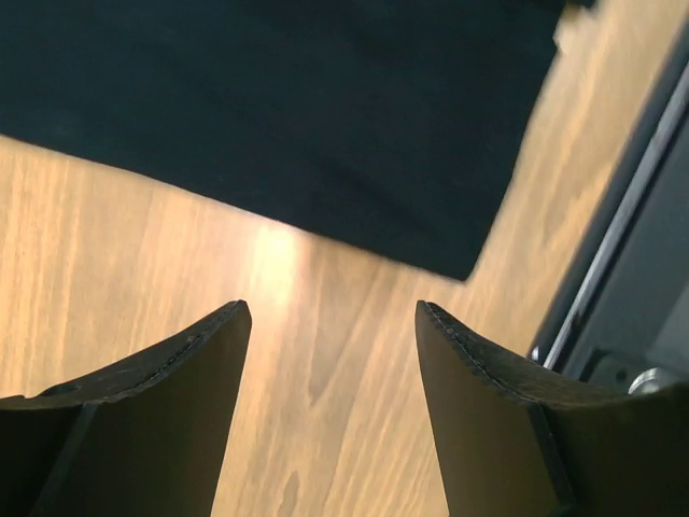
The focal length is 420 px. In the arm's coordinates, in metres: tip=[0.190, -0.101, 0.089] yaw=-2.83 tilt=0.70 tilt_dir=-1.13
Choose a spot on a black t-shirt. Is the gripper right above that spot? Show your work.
Black t-shirt: at (323, 119)
Where the gripper would land: (351, 265)
Gap right in the picture ~ -0.013 m
Gap up in the picture ~ 0.075 m
Picture right, in the arm's axes = (cos(yaw), sin(yaw)) = (cos(-2.83), sin(-2.83)) = (-0.952, -0.307)
Picture up, in the arm's axes = (-sin(yaw), cos(yaw)) = (0.307, -0.952)
Move = gap right * picture right + gap up * picture up = -0.013 * (-0.952, -0.307) + 0.075 * (0.307, -0.952) = (0.035, -0.067) m
Goal = tip + move = (0.190, -0.101) + (0.035, -0.067) = (0.225, -0.168) m
Distance to move = sqrt(0.035**2 + (-0.067)**2) = 0.076 m
Lined up (within 0.02 m)? 0.076 >= 0.02, so no
